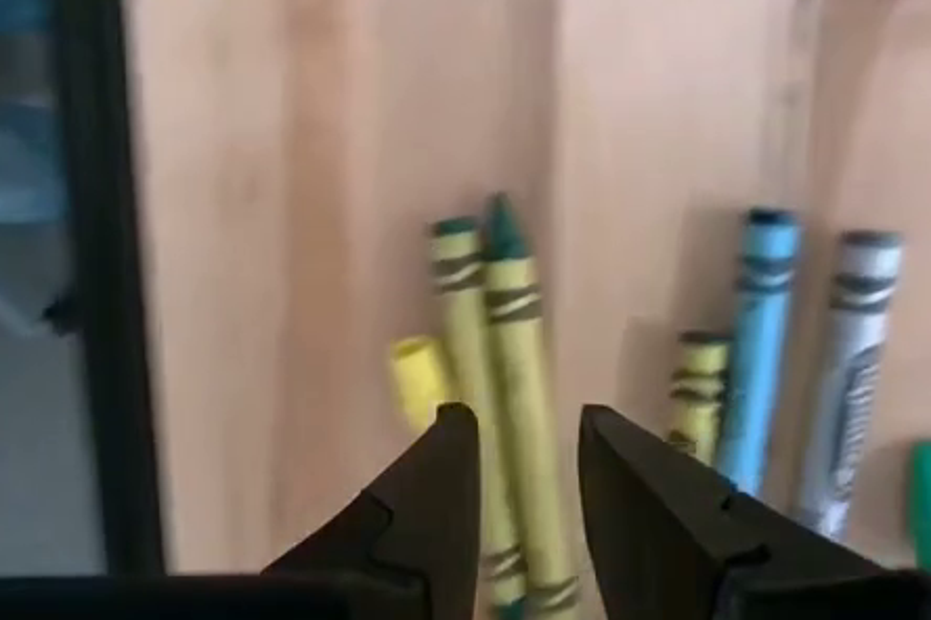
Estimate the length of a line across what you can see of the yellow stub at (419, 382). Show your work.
Actual size ≈ 1.1 cm
Endpoints: (396, 390), (445, 374)
Apparent size = √((445 - 396)² + (390 - 374)²) = 52 px
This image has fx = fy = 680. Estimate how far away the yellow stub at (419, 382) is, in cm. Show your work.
Depth = focal length · actual size / apparent size = 680 · 1.1 / 52 = 14.4 cm
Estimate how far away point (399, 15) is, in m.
0.13
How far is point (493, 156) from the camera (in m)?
0.13
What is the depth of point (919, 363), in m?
0.12
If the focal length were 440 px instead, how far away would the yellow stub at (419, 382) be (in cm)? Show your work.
Depth = focal length · actual size / apparent size = 440 · 1.1 / 52 = 9.3 cm
